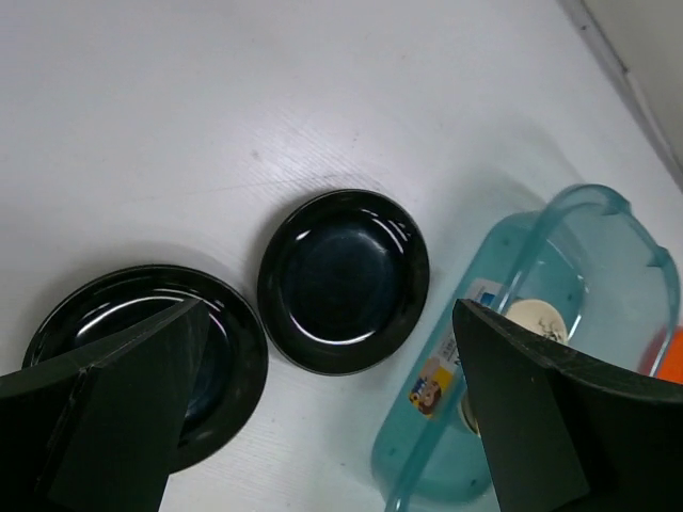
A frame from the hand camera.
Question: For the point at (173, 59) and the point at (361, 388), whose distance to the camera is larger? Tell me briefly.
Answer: Farther: the point at (361, 388)

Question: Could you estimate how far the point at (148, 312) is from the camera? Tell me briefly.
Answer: Estimated at 27 cm.

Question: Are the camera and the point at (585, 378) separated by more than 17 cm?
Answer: No

